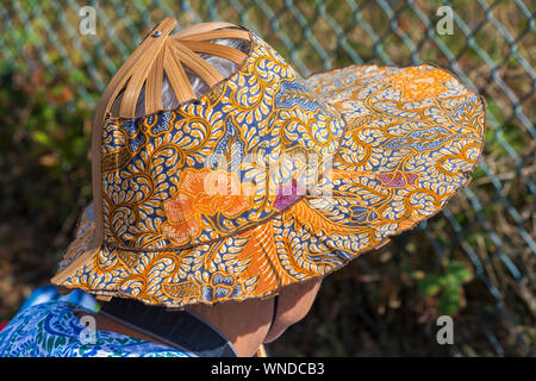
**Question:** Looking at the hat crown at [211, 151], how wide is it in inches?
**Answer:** The hat crown at [211, 151]: about 6.9 in.

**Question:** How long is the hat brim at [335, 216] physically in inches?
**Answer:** 14.6 in end to end.

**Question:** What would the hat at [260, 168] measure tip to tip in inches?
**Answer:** That's around 13.0 in.

